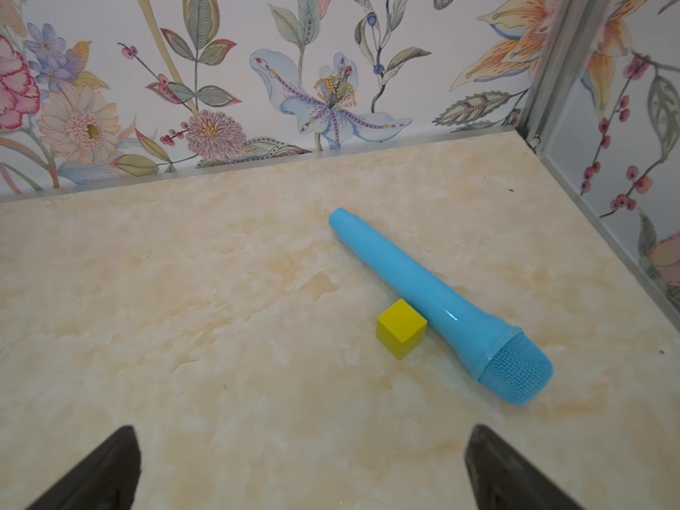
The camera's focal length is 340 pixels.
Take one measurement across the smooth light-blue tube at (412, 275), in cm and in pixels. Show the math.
Real size ≈ 20.4 cm
Edge pixels: (338, 208), (496, 352)
Size in pixels = √((496 − 338)² + (352 − 208)²) = 214 px
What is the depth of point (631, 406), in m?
0.247
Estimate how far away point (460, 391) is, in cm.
26.8
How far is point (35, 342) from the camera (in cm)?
35.2
